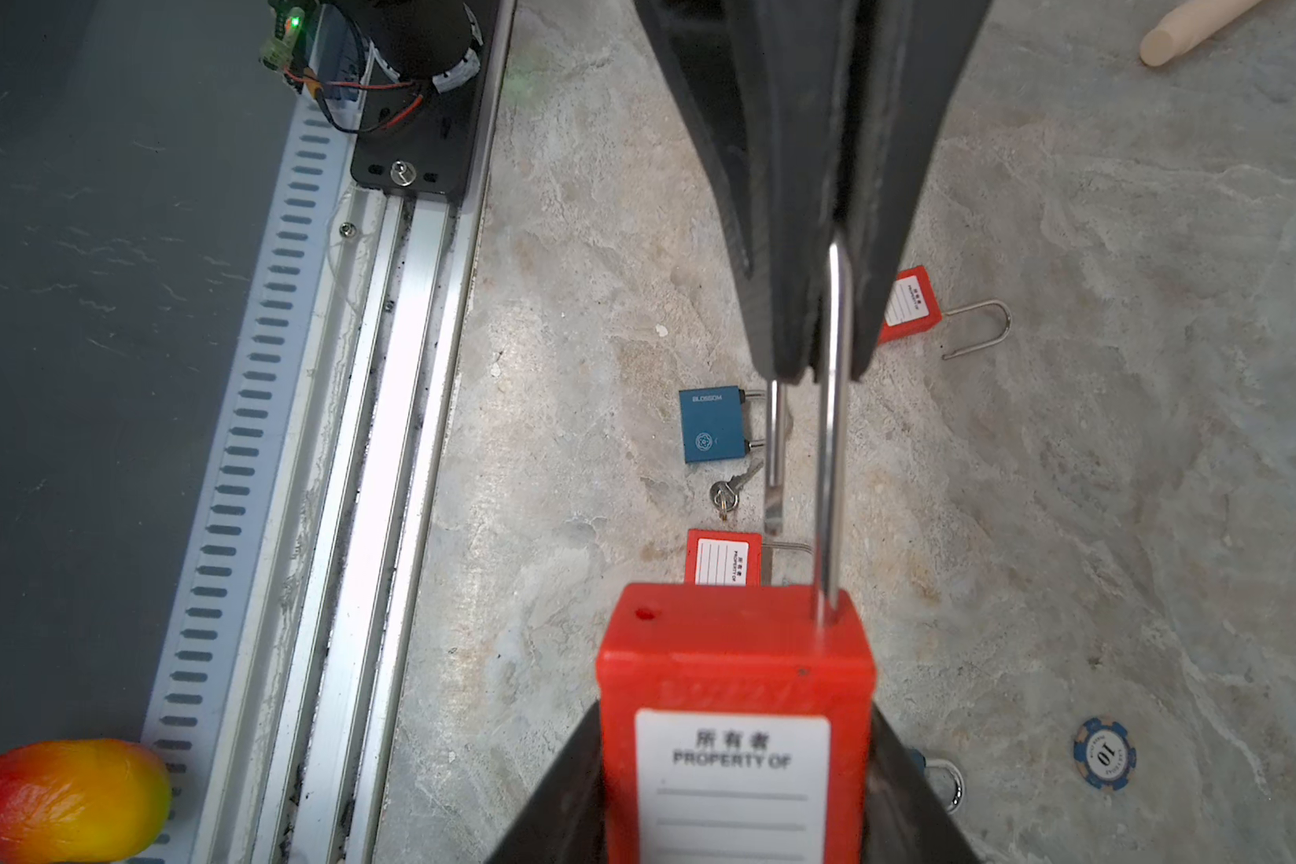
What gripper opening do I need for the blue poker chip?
~4.3 centimeters
